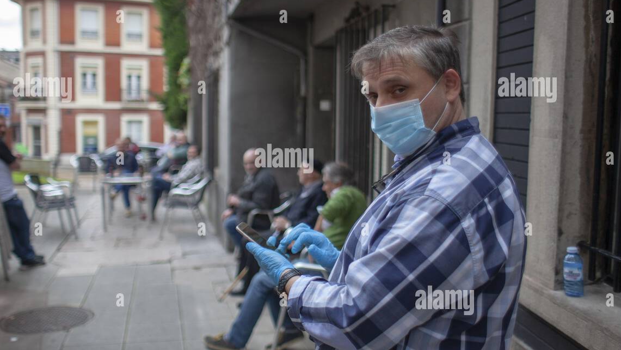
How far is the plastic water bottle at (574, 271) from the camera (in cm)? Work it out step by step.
Edges: (573, 246), (573, 297)
Actual size ≈ 22.8 cm
Size in pixels = 297 − 246 = 51 px
Focal length ≈ 560 px
Depth = focal length × actual size ÷ size in pixels = 560 × 22.8 ÷ 51 = 250.4 cm
